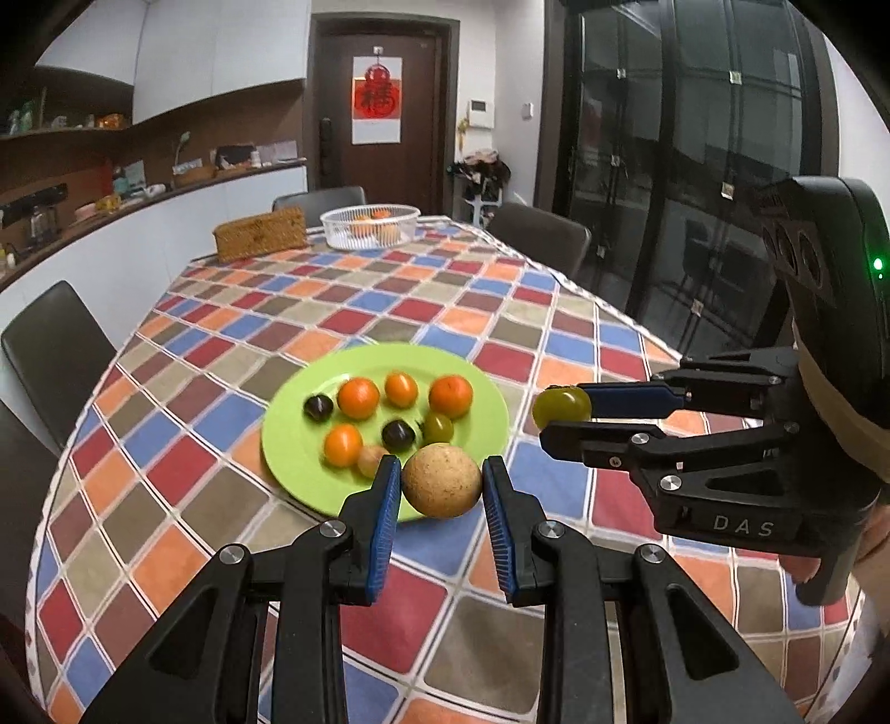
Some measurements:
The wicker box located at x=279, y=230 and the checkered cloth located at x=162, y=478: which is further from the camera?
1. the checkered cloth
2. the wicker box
2
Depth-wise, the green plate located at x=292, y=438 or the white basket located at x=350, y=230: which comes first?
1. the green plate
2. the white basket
1
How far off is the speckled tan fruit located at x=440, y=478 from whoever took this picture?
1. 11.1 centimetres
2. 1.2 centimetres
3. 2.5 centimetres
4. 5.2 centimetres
1
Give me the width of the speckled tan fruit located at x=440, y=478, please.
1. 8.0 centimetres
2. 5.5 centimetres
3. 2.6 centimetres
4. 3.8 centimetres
3
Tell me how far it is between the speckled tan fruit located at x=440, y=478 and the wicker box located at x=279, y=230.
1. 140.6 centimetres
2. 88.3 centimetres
2
